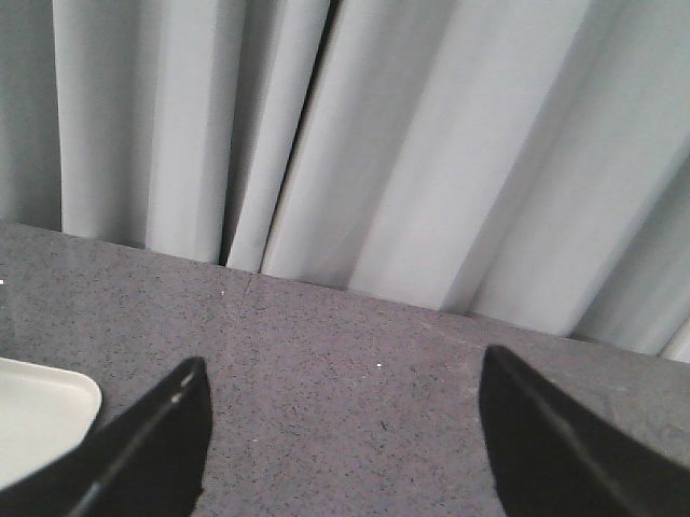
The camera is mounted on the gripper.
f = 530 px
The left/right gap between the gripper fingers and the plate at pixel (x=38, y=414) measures 25.3 cm left.
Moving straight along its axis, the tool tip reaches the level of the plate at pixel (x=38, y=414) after 26.1 cm.
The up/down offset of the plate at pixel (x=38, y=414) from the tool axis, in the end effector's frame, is 21.1 cm down.
